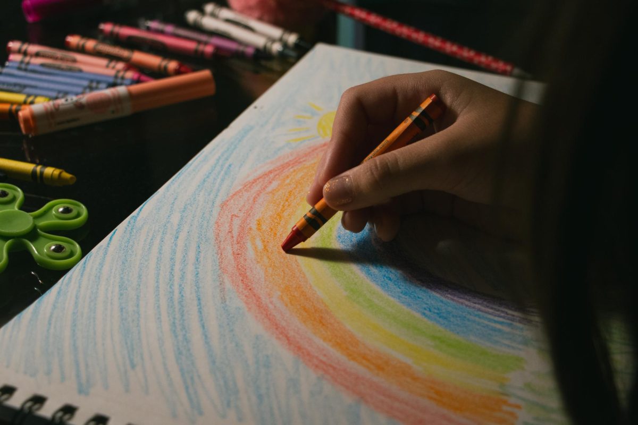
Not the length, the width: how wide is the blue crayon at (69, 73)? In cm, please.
0.7 centimeters
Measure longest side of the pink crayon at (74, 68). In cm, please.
8.5 centimeters
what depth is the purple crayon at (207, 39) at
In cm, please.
59.1 centimeters
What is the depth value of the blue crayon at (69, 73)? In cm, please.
53.3 centimeters
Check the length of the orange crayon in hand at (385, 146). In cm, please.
9.9 centimeters
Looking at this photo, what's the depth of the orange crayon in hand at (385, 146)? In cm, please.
42.7 centimeters
